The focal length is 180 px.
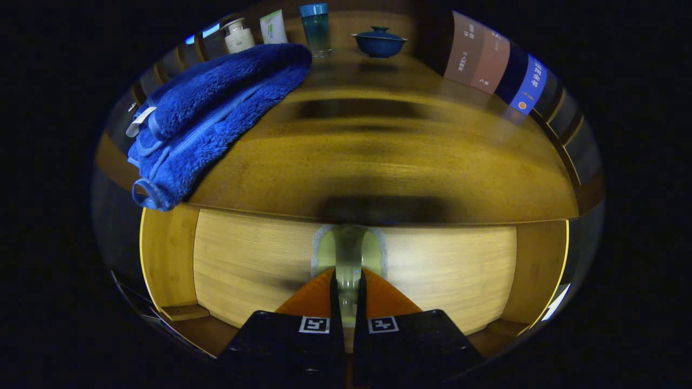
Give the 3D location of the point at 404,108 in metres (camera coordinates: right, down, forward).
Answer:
(0.036, -0.070, 0.096)

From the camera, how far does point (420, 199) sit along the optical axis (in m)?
0.074

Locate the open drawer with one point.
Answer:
[167, 259]

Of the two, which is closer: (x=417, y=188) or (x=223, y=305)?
(x=417, y=188)

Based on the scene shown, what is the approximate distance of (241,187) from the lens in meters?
0.081

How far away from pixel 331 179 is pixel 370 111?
0.058 m

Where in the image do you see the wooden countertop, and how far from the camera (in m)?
[378,162], 0.081 m

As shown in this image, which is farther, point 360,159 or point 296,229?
point 296,229

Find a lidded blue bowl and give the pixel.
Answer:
[379,42]

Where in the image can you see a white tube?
[273, 26]

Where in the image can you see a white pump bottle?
(238, 37)

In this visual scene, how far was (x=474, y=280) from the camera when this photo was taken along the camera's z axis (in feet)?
0.531

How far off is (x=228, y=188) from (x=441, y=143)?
0.400 ft

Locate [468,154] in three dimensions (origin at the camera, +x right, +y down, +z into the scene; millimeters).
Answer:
(68, -31, 82)

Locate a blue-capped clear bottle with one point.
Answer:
[315,29]

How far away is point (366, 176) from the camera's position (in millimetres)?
79

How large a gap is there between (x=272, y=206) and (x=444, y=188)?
81 millimetres

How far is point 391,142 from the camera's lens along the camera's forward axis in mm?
85

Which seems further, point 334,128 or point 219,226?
point 219,226

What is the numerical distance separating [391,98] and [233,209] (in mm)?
126

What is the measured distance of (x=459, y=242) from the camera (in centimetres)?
17.8

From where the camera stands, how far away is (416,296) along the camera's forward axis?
163mm

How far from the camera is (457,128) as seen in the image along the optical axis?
89 millimetres
